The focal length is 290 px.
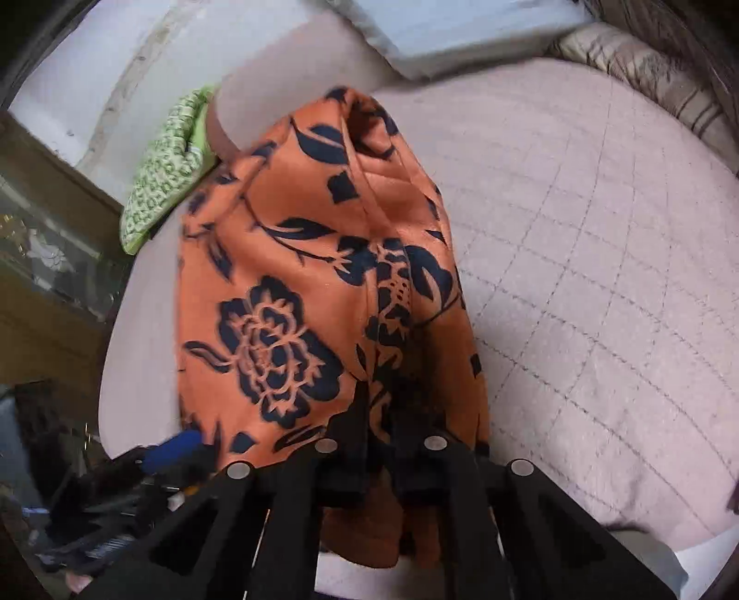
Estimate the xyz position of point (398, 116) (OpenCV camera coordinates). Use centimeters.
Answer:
(3.7, -29.3, 34.2)

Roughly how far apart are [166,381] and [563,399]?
1.498 ft

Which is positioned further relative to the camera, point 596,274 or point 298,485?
point 596,274

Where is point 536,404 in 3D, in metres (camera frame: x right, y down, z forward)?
(0.092, 0.050, 0.136)

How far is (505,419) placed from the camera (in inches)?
5.57

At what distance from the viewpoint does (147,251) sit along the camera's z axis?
733mm

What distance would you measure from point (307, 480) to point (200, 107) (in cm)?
104.3

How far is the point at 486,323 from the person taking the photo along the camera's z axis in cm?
16.9

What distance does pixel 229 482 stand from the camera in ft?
0.199

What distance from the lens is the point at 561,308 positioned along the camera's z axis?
154 mm

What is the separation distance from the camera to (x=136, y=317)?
0.539 meters

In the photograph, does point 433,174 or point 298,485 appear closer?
point 298,485

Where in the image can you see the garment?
(277, 277)

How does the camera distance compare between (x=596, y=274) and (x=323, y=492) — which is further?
(x=596, y=274)

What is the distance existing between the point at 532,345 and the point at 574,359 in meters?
0.029

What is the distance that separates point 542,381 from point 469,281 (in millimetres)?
83

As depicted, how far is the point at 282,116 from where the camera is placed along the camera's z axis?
51.3cm

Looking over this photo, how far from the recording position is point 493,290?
0.580 feet
